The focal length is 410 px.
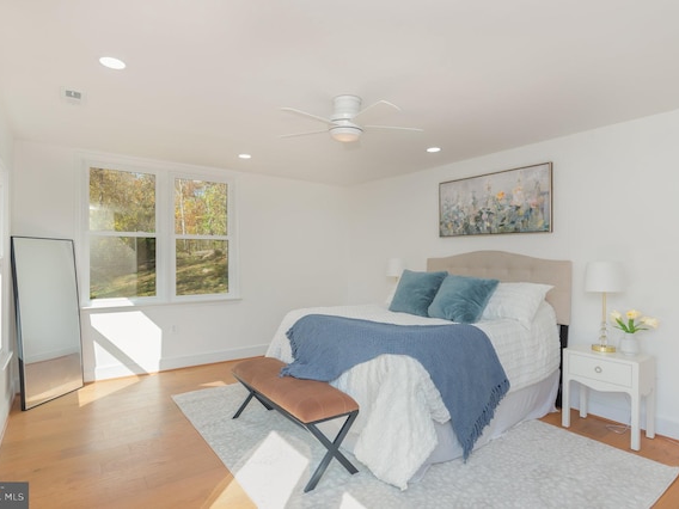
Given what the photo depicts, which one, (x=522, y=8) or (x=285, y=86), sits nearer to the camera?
(x=522, y=8)

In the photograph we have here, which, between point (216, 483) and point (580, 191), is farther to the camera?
point (580, 191)

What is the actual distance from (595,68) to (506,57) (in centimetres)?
59

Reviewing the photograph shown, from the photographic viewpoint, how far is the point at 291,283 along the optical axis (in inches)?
223

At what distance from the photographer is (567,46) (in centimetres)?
214

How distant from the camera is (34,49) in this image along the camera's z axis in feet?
7.03

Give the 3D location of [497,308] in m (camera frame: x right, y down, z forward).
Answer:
(1.33, 0.46, 3.47)

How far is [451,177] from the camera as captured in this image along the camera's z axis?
4.67 metres

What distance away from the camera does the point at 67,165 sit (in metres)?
4.05

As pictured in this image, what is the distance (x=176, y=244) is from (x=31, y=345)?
1.72 metres

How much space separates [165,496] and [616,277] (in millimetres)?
3377

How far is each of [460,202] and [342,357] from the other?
2.58 meters

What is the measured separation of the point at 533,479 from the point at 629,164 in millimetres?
2529

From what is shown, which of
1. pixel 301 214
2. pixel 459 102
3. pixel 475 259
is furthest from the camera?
pixel 301 214

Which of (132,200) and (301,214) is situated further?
(301,214)

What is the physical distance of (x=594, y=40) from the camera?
6.85 ft

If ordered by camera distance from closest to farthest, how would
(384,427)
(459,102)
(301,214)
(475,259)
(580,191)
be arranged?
(384,427)
(459,102)
(580,191)
(475,259)
(301,214)

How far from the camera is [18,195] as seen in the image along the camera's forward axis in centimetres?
381

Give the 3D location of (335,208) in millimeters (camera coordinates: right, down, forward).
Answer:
(-68, -688, 6075)

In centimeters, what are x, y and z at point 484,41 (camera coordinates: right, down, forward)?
(74, -109, 210)

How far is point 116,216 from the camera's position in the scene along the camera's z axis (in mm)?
4396

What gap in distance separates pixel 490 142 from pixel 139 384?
424cm

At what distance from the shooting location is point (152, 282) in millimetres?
4630
